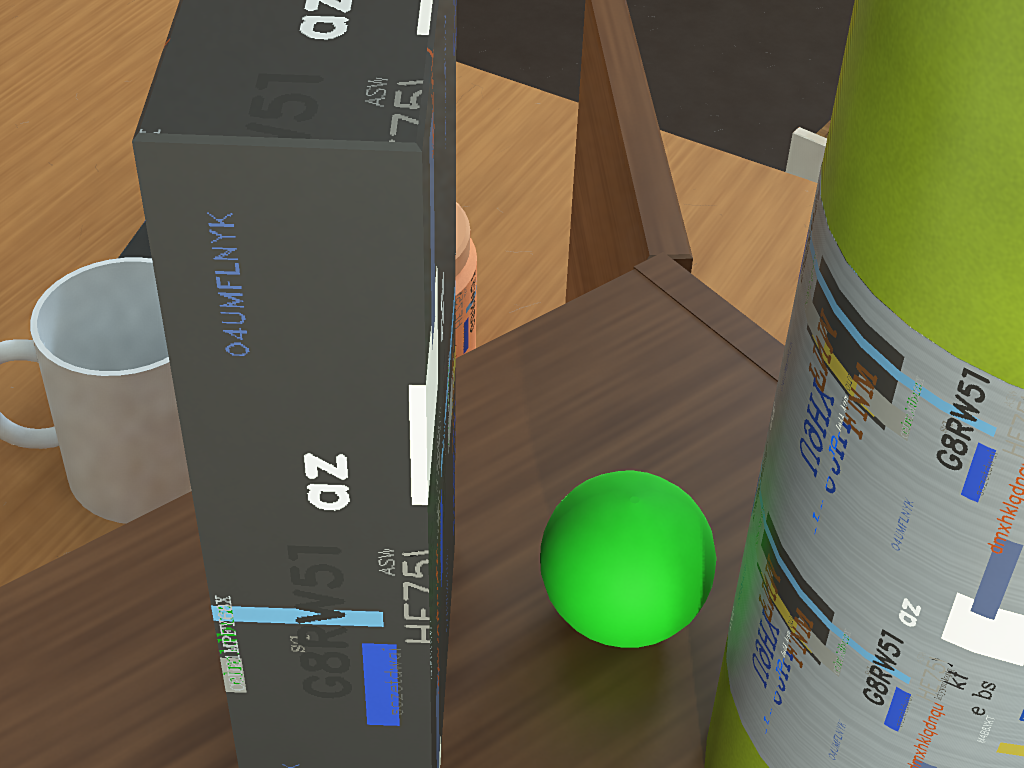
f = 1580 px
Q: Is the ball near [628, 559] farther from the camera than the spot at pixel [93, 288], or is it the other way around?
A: The spot at pixel [93, 288].
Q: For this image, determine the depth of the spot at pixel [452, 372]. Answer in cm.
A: Approx. 32.8 cm.
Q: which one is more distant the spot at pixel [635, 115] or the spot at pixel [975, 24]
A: The spot at pixel [635, 115].
